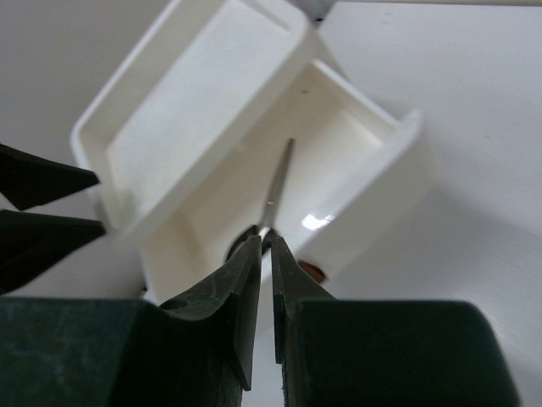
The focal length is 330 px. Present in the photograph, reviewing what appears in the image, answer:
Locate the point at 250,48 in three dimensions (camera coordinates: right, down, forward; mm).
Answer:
(-27, -145, 316)

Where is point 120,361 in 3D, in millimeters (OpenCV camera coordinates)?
(-17, 17, 35)

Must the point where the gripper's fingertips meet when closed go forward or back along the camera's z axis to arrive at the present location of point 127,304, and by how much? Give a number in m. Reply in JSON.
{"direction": "back", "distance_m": 0.111}

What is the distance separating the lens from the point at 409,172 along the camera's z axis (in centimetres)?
22.4

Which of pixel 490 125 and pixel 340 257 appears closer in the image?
pixel 340 257

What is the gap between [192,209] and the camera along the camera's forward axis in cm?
37.0

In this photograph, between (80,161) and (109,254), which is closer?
(80,161)

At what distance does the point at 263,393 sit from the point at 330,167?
0.32 meters

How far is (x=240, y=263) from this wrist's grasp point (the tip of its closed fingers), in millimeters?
39

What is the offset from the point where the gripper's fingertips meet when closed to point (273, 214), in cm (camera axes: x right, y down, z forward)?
(0.1, -0.7, 17.2)

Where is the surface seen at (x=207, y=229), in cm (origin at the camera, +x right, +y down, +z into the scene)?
(-7.6, 3.0, 35.9)

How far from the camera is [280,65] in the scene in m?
0.27

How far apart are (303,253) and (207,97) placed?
0.20 metres

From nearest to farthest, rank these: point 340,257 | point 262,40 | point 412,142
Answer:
point 412,142 → point 340,257 → point 262,40

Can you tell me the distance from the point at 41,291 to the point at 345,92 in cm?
64.5

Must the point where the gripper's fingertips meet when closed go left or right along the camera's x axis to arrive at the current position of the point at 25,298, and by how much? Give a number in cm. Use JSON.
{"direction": "left", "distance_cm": 2.1}

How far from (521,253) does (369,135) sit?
0.664ft

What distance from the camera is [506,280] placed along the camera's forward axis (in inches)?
13.02

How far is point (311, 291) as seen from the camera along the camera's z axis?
86 mm

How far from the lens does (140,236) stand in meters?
0.31

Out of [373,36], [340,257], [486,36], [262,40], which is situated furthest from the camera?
[373,36]

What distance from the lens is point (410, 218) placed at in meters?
0.41

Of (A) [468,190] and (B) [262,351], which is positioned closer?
(A) [468,190]

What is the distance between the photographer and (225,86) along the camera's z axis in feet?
1.04

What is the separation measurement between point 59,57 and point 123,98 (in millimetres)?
181

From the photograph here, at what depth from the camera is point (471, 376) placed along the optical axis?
2.9 centimetres

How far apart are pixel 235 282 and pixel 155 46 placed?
0.36 meters
